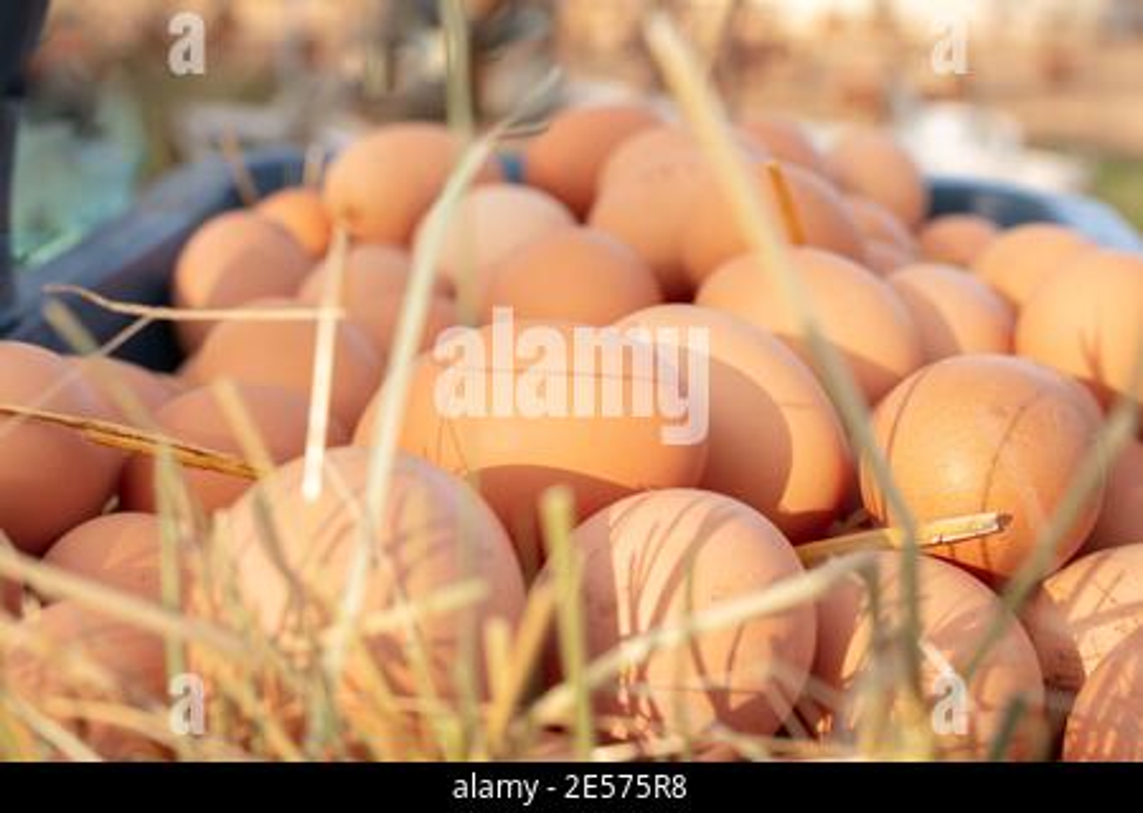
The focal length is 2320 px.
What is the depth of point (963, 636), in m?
0.372
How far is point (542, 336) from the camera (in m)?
0.400
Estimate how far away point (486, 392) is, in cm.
39.6
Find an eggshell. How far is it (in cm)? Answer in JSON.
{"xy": [539, 430], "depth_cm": 39.2}
